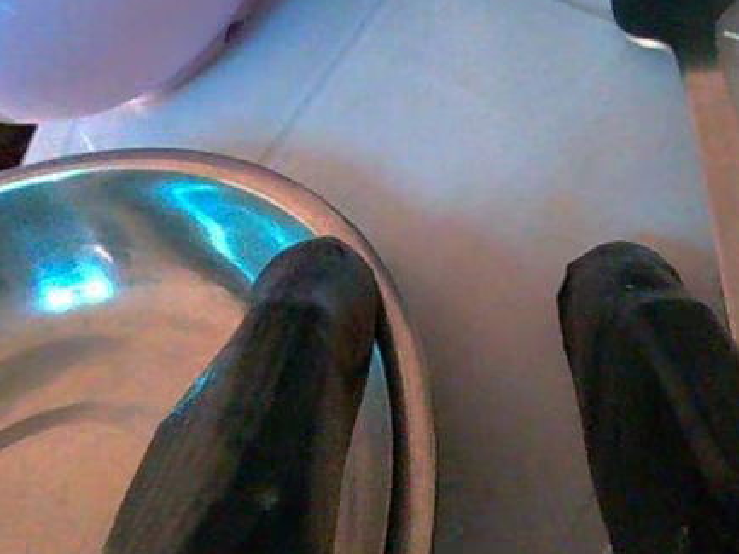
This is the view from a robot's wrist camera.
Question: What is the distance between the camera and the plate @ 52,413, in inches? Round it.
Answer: 6 inches from the camera.

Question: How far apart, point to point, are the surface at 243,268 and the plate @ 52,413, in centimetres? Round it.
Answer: Best guess: 5 centimetres.

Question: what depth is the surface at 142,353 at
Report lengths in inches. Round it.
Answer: That's 6 inches.

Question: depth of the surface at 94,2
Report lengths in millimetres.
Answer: Looks like 150 millimetres.

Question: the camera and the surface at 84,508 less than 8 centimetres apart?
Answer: no

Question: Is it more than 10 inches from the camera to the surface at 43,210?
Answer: no

